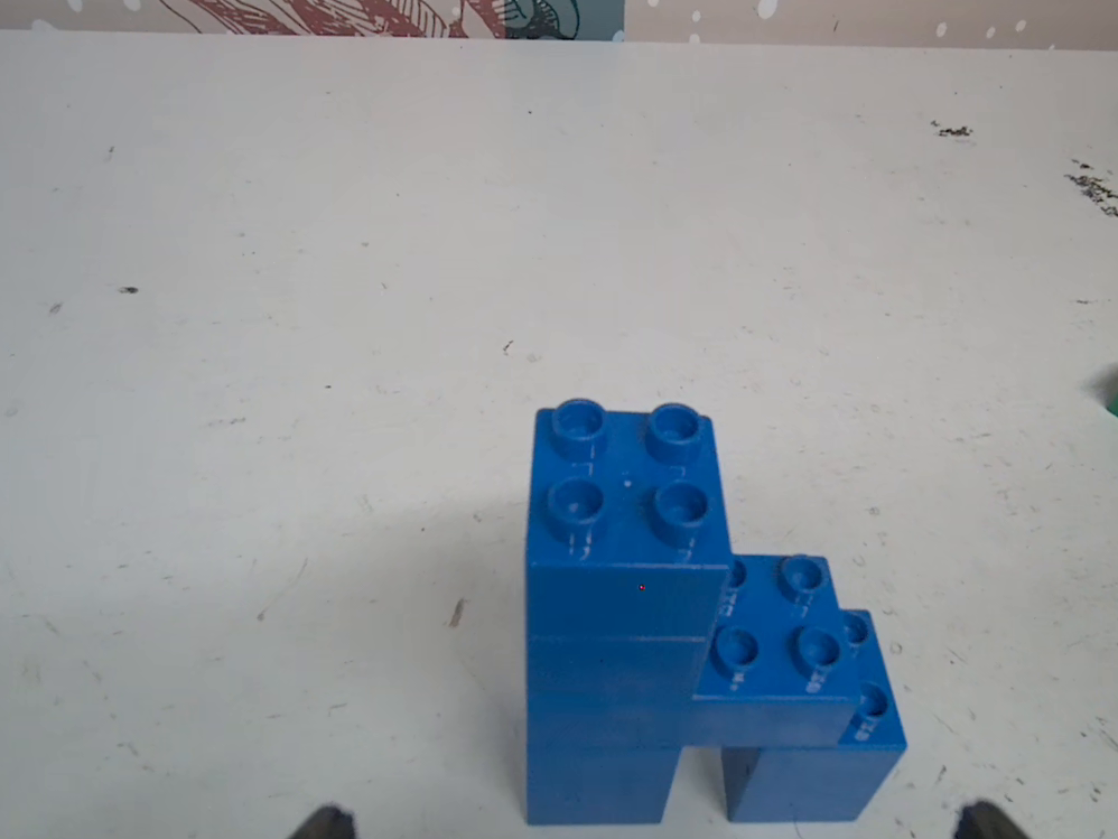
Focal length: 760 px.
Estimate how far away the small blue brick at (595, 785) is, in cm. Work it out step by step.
Actual size ≈ 3.1 cm
Edge pixels: (526, 783), (668, 788)
Size in the image = √((668 − 526)² + (788 − 783)²) = 142 px
Distance = focal length × actual size ÷ size in the image = 760 × 3.1 ÷ 142 = 16.6 cm
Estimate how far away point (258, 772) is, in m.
0.176
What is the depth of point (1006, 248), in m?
0.392
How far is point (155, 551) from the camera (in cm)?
21.3
